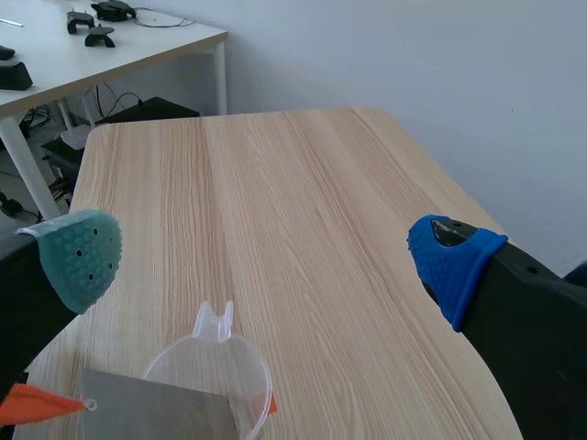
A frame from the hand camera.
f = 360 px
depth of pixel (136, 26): 1077 millimetres
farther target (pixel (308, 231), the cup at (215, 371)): pixel (308, 231)
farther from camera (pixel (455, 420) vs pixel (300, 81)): pixel (300, 81)
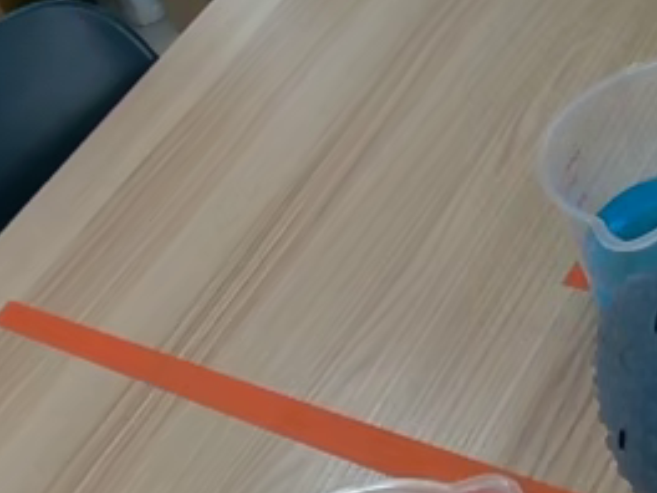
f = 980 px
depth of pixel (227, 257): 547 millimetres
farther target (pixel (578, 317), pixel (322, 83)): pixel (322, 83)
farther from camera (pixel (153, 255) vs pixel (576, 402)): pixel (153, 255)
